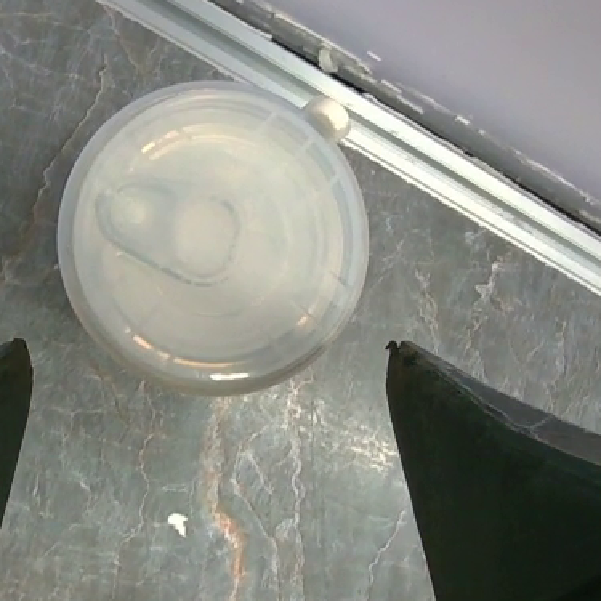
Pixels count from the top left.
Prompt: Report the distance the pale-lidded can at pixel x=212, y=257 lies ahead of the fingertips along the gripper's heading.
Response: 0.6 cm.

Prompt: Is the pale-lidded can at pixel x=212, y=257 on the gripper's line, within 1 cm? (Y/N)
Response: N.

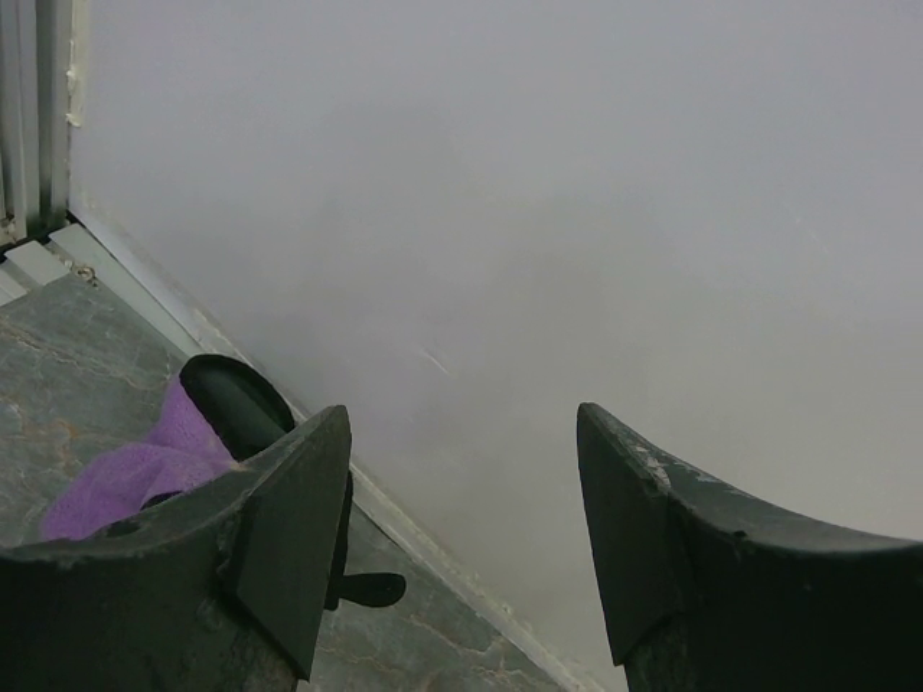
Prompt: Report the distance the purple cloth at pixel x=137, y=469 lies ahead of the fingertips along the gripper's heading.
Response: 4.0 cm.

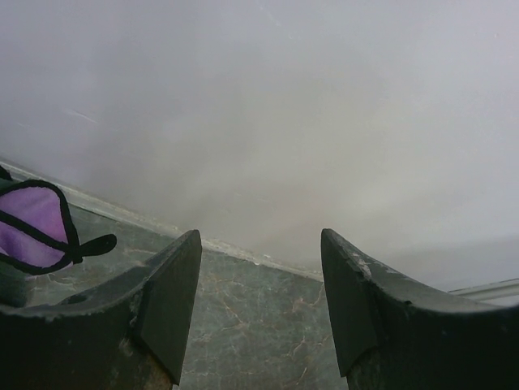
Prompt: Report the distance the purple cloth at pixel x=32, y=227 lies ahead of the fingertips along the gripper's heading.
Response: 9.0 cm.

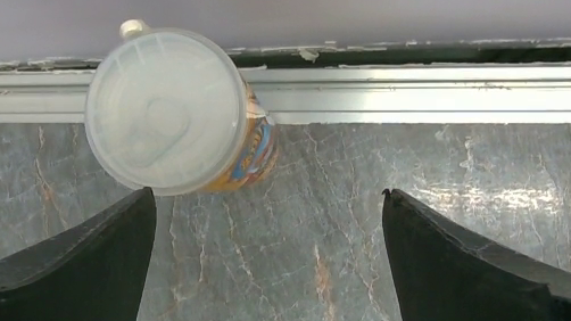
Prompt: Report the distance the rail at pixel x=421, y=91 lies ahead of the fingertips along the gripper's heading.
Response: 17.5 cm.

